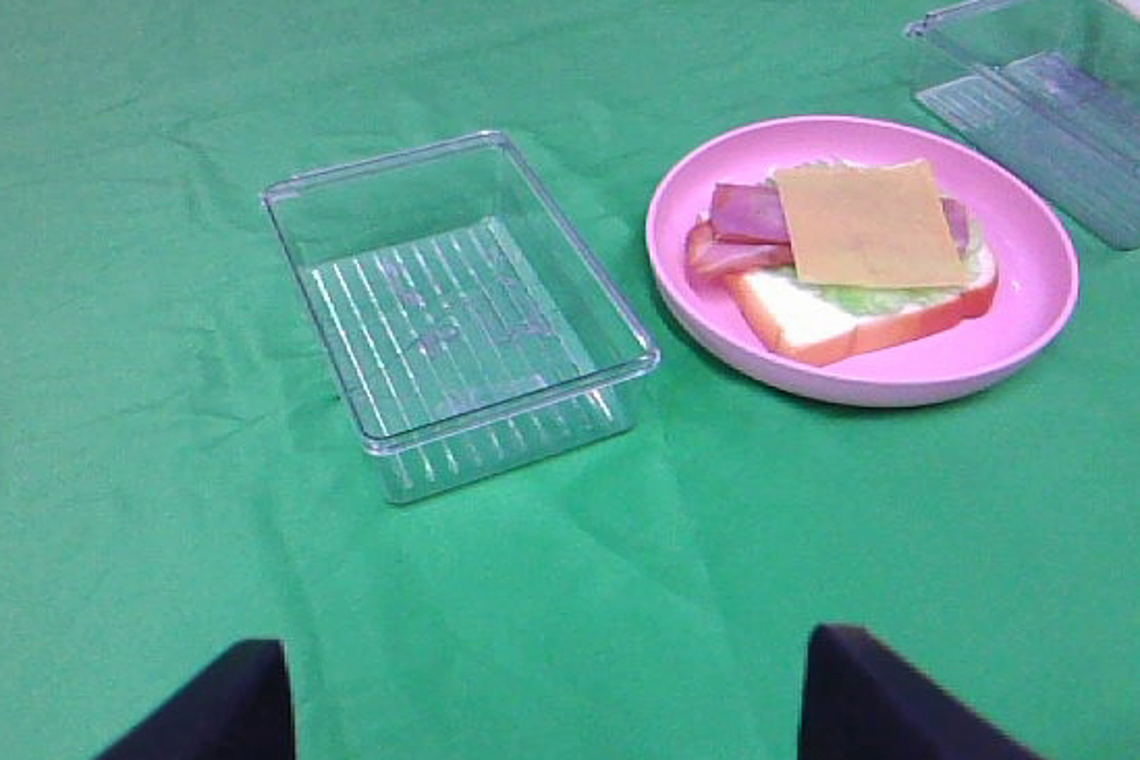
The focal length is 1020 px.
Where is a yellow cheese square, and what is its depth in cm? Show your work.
Position in the image: (864, 225)
Opposite edges: (789, 228), (945, 222)
Size in the image = √((945 − 789)² + (228 − 222)²) = 156 px
Real size ≈ 7.9 cm
Depth = focal length × real size / size in the image = 1020 × 7.9 / 156 = 51.7 cm
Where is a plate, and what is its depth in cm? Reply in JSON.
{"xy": [943, 366], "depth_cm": 49.5}
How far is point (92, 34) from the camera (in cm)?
71.2
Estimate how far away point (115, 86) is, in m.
0.670
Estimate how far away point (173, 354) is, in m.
0.508
